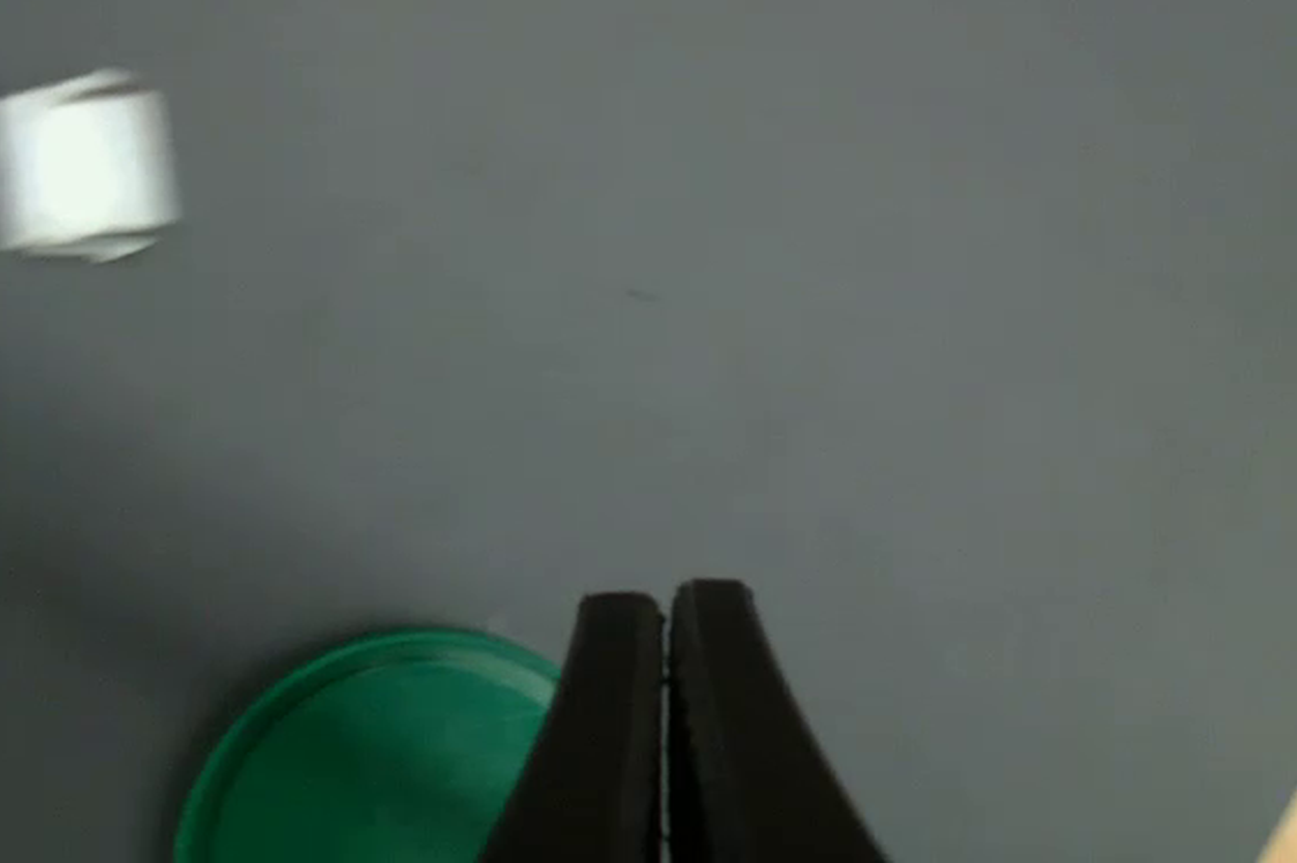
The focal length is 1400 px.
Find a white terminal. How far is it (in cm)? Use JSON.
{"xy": [77, 167], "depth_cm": 23.7}
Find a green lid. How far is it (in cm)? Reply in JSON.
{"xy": [368, 760], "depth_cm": 25.5}
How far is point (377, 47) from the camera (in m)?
0.255
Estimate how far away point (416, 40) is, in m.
0.256
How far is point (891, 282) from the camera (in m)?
0.274
